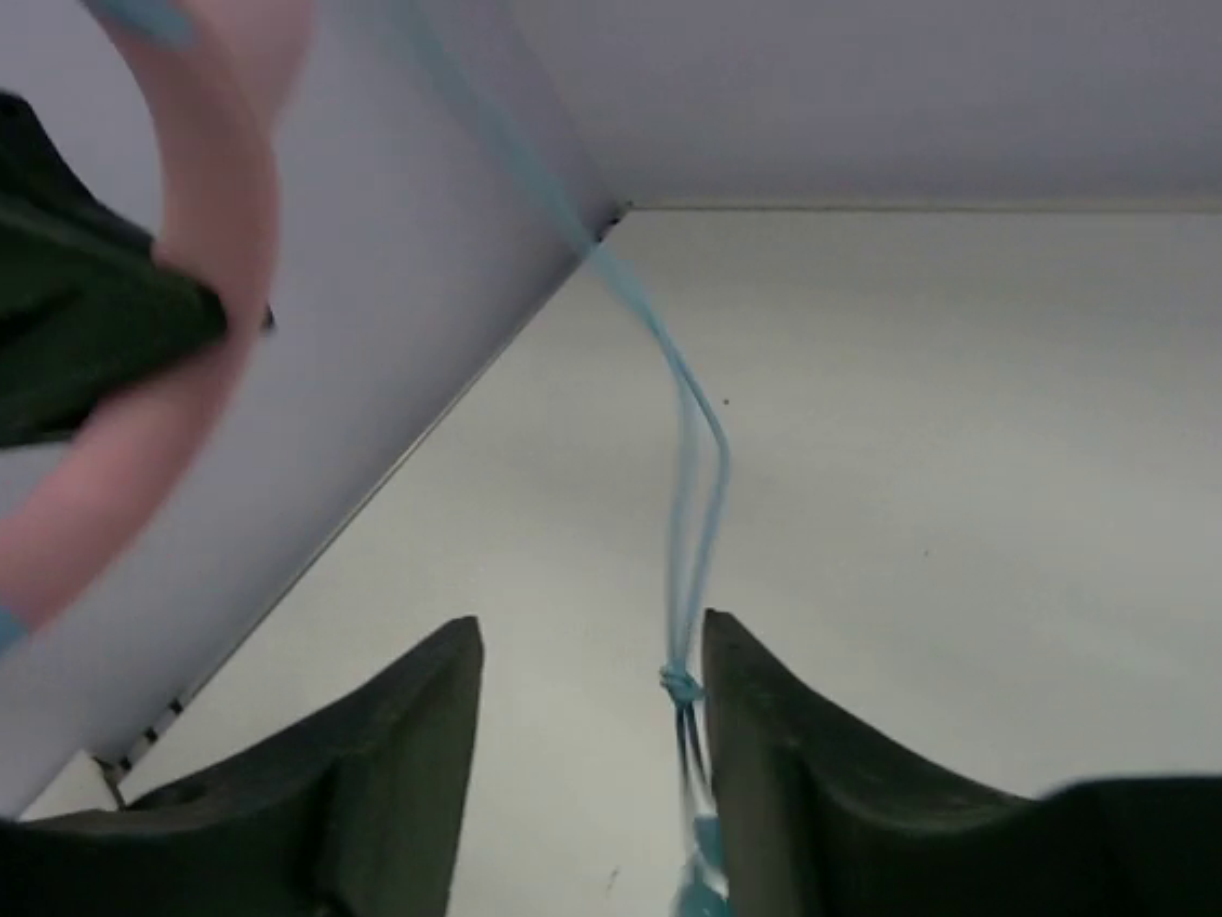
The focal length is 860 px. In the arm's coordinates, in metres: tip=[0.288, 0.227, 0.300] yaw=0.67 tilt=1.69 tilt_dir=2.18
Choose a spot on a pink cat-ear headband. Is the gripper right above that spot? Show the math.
Pink cat-ear headband: at (215, 63)
Going straight down, the gripper lands: below the picture
Offset right in the picture ≈ -0.028 m
Offset up in the picture ≈ 0.076 m
Picture right, in the arm's axes = (cos(yaw), sin(yaw)) = (cos(0.67), sin(0.67)) = (0.784, 0.621)
Picture up, in the arm's axes = (-sin(yaw), cos(yaw)) = (-0.621, 0.784)
Move = offset right · picture right + offset up · picture up = -0.028 · (0.784, 0.621) + 0.076 · (-0.621, 0.784) = (-0.069, 0.042) m
Goal = tip + move = (0.288, 0.227) + (-0.069, 0.042) = (0.219, 0.269) m
Distance to move = √((-0.069)² + 0.042²) = 0.081 m
Lined up (within 0.02 m)? 0.081 ≥ 0.02, so no
